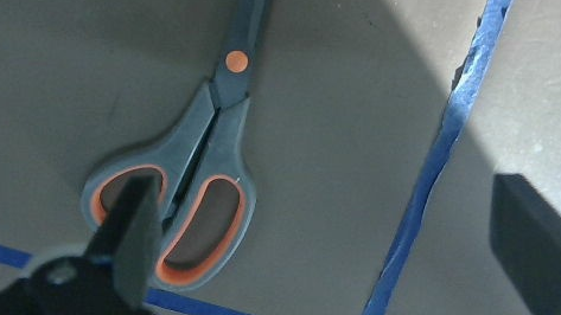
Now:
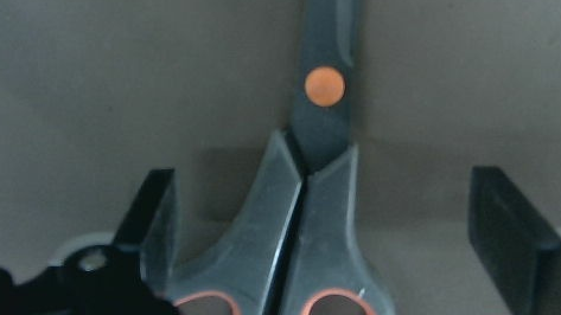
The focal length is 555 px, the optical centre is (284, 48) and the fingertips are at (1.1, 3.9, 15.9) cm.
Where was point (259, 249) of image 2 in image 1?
[184, 145]
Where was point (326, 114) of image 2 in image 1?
[235, 77]
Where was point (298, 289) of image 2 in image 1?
[202, 172]
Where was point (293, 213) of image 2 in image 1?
[207, 128]
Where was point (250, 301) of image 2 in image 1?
[174, 174]
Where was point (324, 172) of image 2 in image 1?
[228, 110]
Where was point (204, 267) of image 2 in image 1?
[151, 150]
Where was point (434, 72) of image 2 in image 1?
[301, 65]
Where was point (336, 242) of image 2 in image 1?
[228, 149]
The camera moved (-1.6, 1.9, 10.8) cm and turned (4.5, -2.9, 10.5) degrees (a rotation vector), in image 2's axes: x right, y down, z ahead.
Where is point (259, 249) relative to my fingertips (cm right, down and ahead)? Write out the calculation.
In image 1: (184, 145)
Lens distortion: small
Without the rotation = (184, 145) rotated by (-4.5, 2.9, -10.5) degrees = (235, 204)
Shift in y = 204 - 249 = -45 px
Pixels from centre = 204 - 48 = 156 px
Depth = (focal length * move down - pixels from centre * move ahead) / shift = (555 * 1.9 - 156 * 10.8) / (-45) = (1054.5 - 1684.8) / (-45) = -630.3 / (-45) = 14.0 cm
Right of the camera = (x - centre x) * depth / focal length = (259 - 284) * 14.0 / 555 = -0.6 cm
Down from the camera = (y - centre y) * depth / focal length = (249 - 48) * 14.0 / 555 = 5.1 cm
Offset = (right, down, depth) - fingertips = (-0.6, 5.1, 14.0) - (1.1, 3.9, 15.9) = (-1.7, 1.2, -1.9) cm
Is that point where the fingertips would close? yes
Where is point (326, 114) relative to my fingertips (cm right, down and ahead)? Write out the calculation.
In image 1: (235, 77)
Lens distortion: small
Without the rotation = (235, 77) rotated by (-4.5, 2.9, -10.5) degrees = (273, 127)
Shift in x = 273 - 326 = -53 px
Pixels from centre = 273 - 284 = -11 px
Depth = (focal length * move right - pixels from centre * move ahead) / shift = (555 * (-1.6) - (-11) * 10.8) / (-53) = (-888 - (-118.8)) / (-53) = -769.2 / (-53) = 14.5 cm
Right of the camera = (x - centre x) * depth / focal length = (326 - 284) * 14.5 / 555 = 1.1 cm
Down from the camera = (y - centre y) * depth / focal length = (114 - 48) * 14.5 / 555 = 1.7 cm
Offset = (right, down, depth) - fingertips = (1.1, 1.7, 14.5) - (1.1, 3.9, 15.9) = (0.0, -2.2, -1.4) cm
Is that point where the fingertips would close? no
